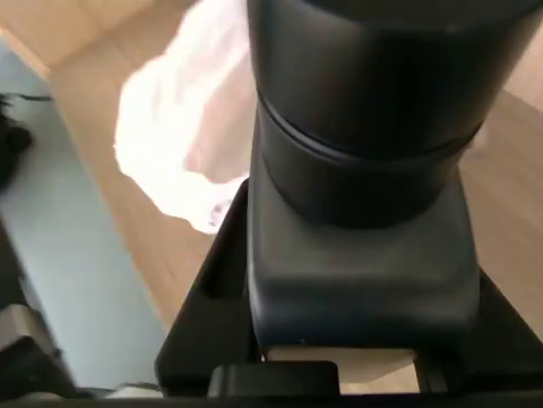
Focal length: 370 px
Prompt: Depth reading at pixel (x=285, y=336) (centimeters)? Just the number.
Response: 6.8

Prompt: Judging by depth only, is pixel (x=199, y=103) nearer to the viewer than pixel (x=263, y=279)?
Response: no

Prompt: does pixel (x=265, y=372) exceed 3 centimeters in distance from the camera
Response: yes

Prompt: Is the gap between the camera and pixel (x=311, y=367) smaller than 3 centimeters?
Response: no

